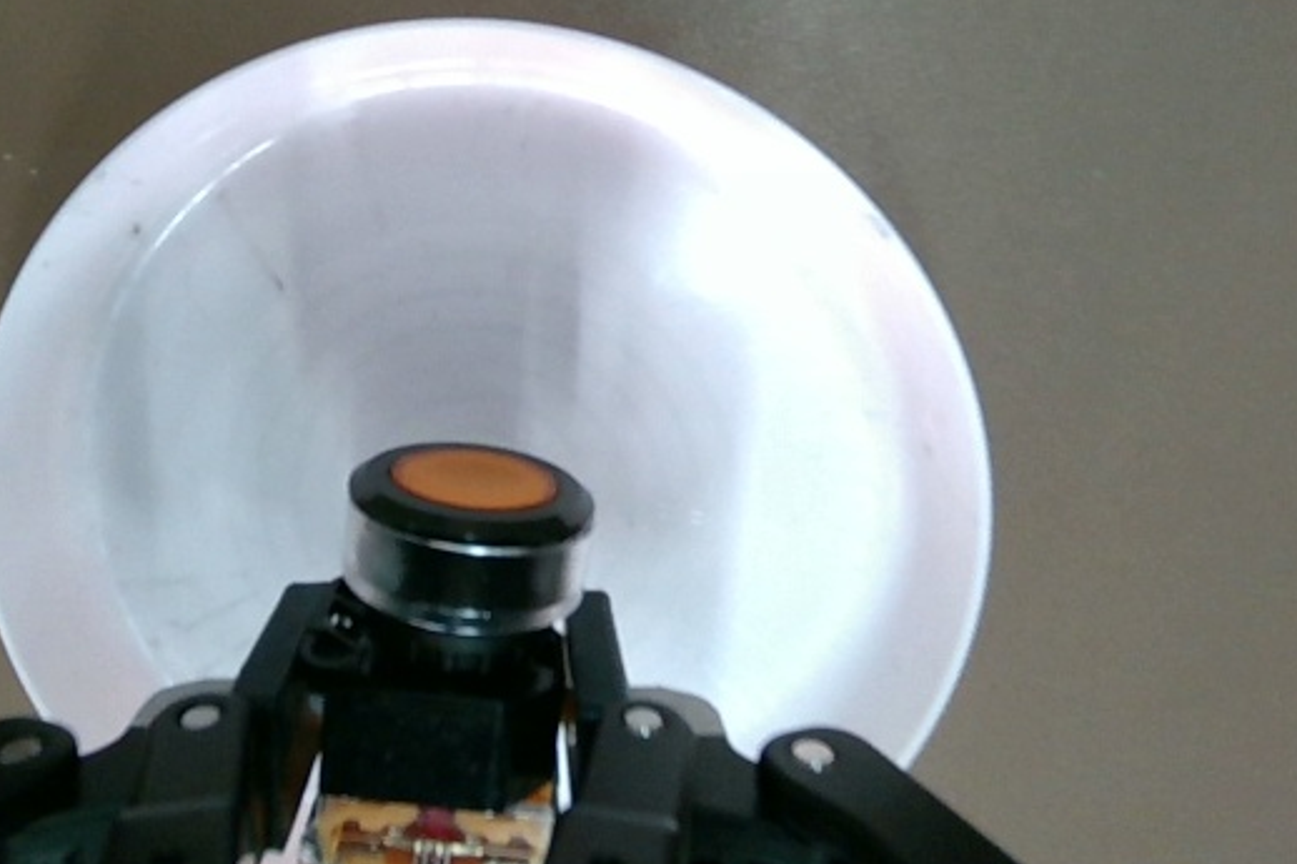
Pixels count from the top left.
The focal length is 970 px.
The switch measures 30 millimetres across.
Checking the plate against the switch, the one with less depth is the switch.
